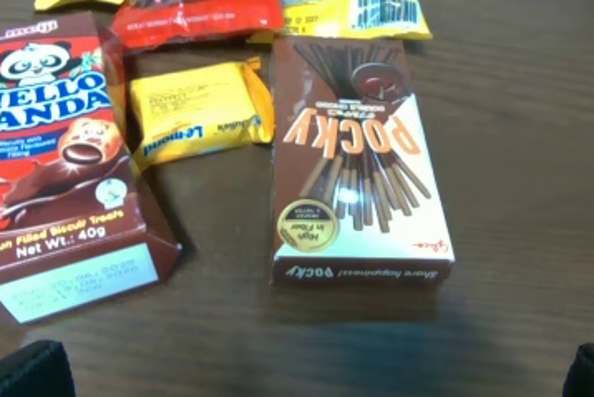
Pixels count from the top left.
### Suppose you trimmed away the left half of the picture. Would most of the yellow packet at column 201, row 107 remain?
no

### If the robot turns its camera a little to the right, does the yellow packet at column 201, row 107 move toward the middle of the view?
no

